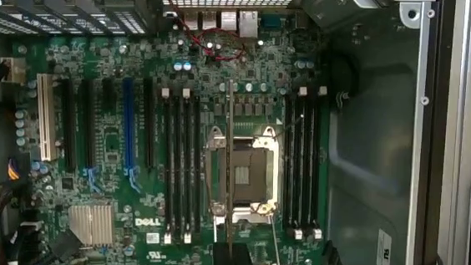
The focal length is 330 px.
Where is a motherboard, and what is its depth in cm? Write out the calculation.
Position in the image: (121, 116)
Edge pixels: (30, 170), (327, 147)
Apparent span = √((327 − 30)² + (170 − 147)²) = 298 px
True span ≈ 31.1 cm
Depth = focal length × true span ÷ apparent span = 330 × 31.1 ÷ 298 = 34.4 cm
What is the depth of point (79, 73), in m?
0.335
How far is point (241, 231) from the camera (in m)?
0.357
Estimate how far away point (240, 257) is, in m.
0.131
